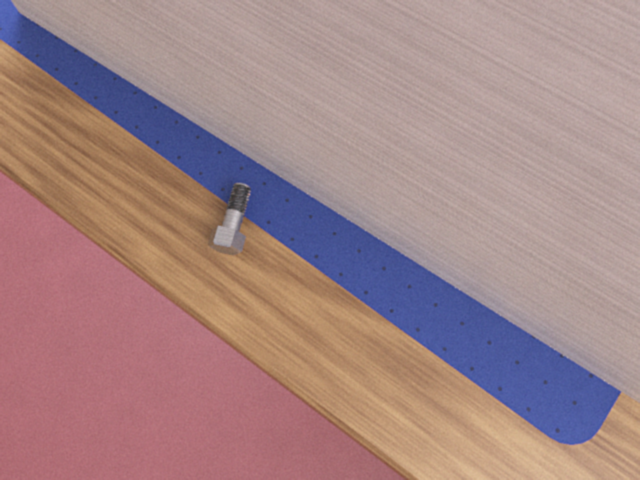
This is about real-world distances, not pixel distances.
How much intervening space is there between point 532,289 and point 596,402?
0.205 feet

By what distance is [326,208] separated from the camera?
10.31 inches

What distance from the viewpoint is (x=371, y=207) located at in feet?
0.765

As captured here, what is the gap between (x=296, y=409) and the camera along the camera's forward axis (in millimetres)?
917

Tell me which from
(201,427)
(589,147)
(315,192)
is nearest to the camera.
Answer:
(589,147)

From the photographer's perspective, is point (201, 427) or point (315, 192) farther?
point (201, 427)

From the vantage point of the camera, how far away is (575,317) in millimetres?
205

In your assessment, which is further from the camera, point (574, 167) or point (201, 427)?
point (201, 427)

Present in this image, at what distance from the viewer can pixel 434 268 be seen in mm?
247

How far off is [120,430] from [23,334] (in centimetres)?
22.0

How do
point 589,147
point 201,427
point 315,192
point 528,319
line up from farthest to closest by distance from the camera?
point 201,427
point 315,192
point 528,319
point 589,147

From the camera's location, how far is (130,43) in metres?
0.243

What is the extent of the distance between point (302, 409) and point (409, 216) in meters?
0.747

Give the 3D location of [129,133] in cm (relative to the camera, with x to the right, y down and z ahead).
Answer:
(-8.5, -4.8, 27.6)

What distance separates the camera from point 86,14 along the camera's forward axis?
24.5 cm

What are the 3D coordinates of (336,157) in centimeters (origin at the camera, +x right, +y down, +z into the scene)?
(0.6, -2.9, 21.4)

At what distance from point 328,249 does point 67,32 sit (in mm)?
155

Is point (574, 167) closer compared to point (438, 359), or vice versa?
point (574, 167)

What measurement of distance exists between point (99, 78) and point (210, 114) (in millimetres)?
68

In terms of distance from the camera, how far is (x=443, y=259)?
0.765ft

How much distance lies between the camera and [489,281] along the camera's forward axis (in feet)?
0.735

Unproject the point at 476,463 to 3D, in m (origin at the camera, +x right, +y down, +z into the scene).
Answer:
(0.058, 0.083, 0.228)
